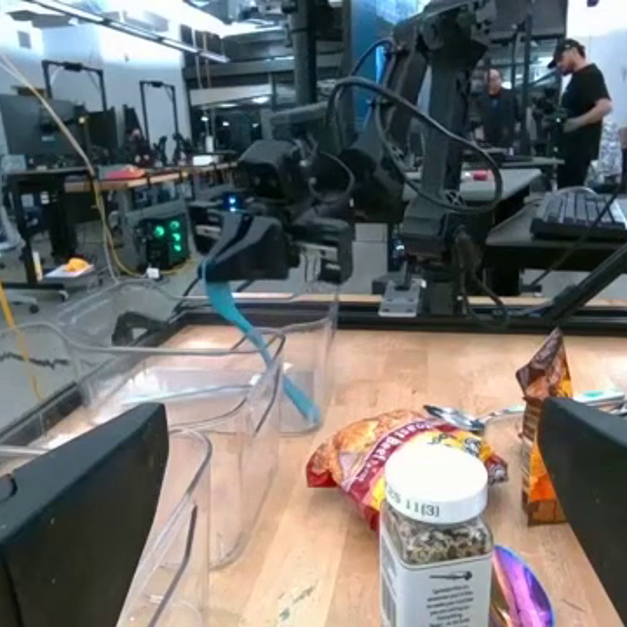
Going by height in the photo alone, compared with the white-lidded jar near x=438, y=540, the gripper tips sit higher.
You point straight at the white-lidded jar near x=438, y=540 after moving 0.049 m right and 0.115 m down.
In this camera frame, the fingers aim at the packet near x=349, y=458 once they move down.
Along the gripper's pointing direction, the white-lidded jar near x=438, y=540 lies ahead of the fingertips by 0.097 m.
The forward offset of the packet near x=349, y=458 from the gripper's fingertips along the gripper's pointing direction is 0.252 m.
